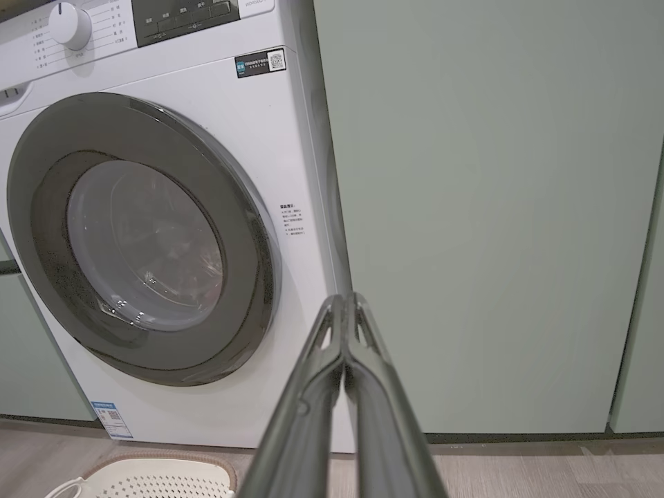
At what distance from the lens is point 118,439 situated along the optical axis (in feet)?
2.655

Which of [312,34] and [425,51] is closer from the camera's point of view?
[425,51]

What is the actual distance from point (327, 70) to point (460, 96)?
17.2cm

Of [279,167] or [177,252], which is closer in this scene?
[279,167]

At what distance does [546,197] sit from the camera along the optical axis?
0.443 m

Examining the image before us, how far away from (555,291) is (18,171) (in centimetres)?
86.1

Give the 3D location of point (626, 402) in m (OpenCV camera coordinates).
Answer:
(0.497, 0.261, 0.535)

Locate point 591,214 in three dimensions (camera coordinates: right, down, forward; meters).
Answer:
(0.355, -0.047, 0.441)

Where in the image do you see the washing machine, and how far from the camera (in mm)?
(287, 137), 463 mm

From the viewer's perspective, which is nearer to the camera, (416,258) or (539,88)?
(539,88)

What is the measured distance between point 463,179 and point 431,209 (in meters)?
0.058

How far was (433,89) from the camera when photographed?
41.8 cm

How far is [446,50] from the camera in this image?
401mm

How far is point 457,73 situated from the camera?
1.337 feet

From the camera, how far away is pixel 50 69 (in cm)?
48.9

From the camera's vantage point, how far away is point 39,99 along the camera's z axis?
0.510 metres

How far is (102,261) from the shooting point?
2.095ft

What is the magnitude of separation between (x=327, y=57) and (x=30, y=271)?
0.637m
